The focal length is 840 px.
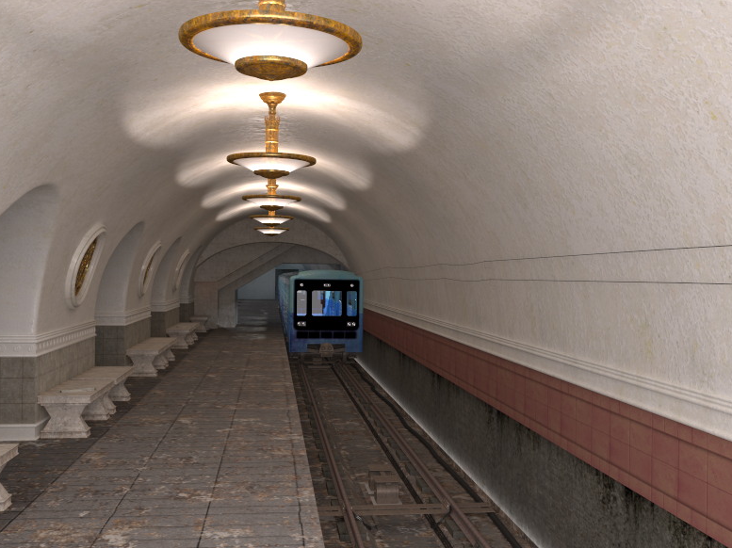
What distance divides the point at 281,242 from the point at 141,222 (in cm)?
1448

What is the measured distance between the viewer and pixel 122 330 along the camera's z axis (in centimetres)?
1579

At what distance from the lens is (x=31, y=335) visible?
9.81 m

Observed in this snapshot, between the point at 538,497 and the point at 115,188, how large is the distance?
257 inches

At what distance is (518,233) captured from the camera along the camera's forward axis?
8.74m

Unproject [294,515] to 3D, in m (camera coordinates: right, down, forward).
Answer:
(-0.59, 1.98, 6.84)

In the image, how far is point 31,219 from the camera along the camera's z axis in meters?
9.33

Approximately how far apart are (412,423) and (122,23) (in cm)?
1225

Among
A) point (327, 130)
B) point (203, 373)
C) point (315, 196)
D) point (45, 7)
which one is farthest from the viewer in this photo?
point (315, 196)

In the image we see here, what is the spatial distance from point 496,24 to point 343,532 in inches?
242

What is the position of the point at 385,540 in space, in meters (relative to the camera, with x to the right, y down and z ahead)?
(0.23, 3.14, 9.80)

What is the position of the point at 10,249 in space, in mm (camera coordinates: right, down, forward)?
(-4053, -274, 9606)

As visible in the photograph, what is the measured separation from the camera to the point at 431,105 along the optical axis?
800cm

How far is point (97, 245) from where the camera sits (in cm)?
1183

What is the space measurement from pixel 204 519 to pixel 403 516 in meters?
4.61

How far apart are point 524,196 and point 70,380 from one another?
22.3 feet

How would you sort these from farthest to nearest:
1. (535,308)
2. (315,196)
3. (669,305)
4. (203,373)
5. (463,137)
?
(315,196)
(203,373)
(535,308)
(463,137)
(669,305)

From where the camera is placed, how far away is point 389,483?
37.0ft

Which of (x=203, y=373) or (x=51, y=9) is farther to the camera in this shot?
(x=203, y=373)

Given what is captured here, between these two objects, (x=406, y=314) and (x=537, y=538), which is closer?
(x=537, y=538)

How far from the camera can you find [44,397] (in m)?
9.90

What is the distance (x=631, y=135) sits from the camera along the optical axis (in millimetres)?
5343

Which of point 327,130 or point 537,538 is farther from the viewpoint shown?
point 327,130
